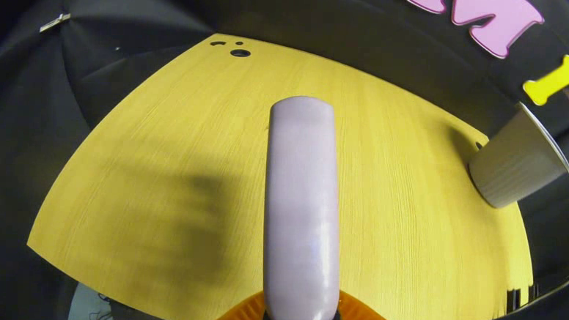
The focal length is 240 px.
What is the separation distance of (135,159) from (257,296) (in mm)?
292

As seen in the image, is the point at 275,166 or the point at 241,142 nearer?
the point at 275,166

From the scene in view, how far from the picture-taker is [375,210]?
0.34 metres

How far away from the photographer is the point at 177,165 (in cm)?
31.1

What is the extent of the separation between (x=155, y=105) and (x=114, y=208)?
0.23 meters

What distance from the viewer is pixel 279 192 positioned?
113 millimetres

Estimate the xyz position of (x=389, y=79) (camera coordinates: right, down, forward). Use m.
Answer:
(0.333, -0.308, 0.669)

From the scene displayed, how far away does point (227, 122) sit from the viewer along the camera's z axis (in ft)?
1.28

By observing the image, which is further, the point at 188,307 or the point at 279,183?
the point at 188,307

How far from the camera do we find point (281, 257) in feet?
0.33

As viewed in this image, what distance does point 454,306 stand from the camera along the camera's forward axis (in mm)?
240

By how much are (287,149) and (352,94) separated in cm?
50.6

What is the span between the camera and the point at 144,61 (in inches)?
22.01

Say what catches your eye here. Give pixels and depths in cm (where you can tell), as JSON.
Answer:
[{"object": "yellow worktop", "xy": [182, 160], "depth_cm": 31.9}, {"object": "small broom", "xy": [300, 211], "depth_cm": 10.8}, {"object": "white ribbed garbage bin", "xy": [515, 156]}]

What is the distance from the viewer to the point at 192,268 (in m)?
0.22

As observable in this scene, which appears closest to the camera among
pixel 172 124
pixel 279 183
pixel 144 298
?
pixel 279 183

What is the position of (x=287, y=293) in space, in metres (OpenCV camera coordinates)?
(0.001, 0.069, 0.091)

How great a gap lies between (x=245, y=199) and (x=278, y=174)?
0.20 m
